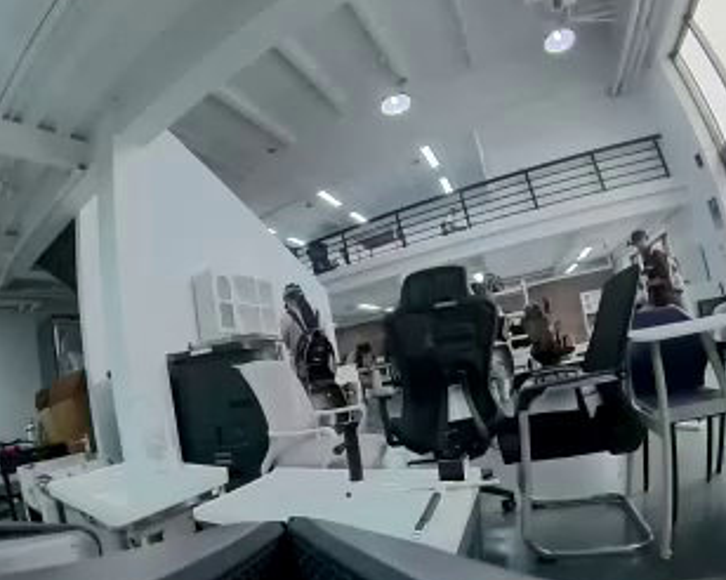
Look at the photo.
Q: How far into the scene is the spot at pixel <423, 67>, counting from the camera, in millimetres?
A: ~5939 millimetres
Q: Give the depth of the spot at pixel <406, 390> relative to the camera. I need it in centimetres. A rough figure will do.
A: ~158 centimetres
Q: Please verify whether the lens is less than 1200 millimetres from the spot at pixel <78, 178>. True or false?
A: False
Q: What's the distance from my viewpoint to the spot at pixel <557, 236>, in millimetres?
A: ~5748 millimetres
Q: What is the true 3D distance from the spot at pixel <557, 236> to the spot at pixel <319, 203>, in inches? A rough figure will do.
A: ~185 inches
